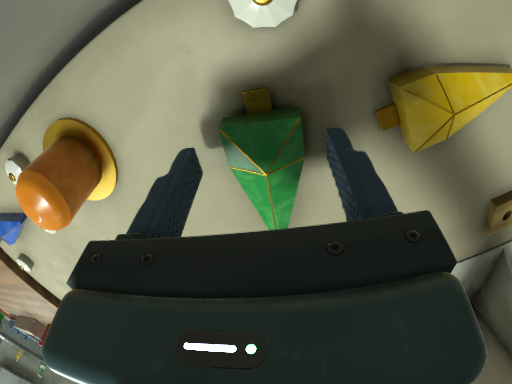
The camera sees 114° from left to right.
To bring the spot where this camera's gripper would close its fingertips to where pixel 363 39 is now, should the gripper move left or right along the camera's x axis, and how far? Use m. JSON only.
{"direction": "right", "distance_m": 0.062}

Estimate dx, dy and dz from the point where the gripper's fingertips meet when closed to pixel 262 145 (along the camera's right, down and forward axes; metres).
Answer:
(0.001, -0.004, 0.002)

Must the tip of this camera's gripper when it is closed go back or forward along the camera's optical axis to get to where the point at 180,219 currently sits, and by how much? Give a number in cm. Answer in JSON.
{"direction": "back", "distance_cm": 2.9}

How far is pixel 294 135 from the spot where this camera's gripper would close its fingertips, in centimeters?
2.2

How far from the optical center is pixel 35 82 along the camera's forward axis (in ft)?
0.488

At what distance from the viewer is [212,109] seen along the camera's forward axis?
164mm

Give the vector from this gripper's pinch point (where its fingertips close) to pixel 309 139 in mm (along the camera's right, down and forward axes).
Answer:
(34, -12, 23)

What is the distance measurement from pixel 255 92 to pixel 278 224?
0.322 feet

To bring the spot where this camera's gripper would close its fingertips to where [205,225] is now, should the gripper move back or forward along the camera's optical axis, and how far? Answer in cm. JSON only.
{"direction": "forward", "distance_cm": 8.2}

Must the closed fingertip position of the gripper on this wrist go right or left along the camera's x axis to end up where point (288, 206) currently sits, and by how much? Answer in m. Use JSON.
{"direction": "right", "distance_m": 0.021}

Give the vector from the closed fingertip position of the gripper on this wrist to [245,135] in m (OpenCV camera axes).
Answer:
(-0.009, -0.010, 0.002)

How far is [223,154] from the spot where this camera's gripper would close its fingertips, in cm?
4.3

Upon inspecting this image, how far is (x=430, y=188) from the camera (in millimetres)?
193

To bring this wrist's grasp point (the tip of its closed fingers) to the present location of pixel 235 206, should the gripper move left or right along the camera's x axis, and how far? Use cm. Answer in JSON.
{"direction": "left", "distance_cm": 2.0}

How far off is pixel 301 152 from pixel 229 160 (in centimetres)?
4.6

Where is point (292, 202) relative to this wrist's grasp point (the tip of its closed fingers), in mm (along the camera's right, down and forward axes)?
(24, 32, 35)

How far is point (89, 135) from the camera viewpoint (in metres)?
0.173

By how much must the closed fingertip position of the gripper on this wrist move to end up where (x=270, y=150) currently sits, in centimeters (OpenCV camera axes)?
(0.6, -0.1, 0.3)

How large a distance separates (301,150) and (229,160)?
0.153ft

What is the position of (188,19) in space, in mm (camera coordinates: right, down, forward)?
(-40, -103, 126)
